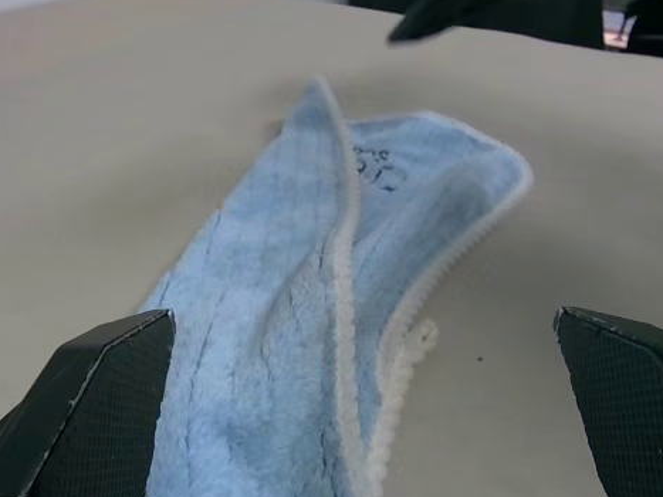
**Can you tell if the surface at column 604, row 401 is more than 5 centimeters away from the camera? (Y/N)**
Y

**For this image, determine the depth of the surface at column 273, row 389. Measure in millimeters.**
The depth is 178 millimeters.

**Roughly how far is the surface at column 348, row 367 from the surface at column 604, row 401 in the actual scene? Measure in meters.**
Around 0.106 meters, point to point.

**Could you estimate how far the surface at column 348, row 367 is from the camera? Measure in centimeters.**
18.4 centimeters or so.

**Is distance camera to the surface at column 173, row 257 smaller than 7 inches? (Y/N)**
N

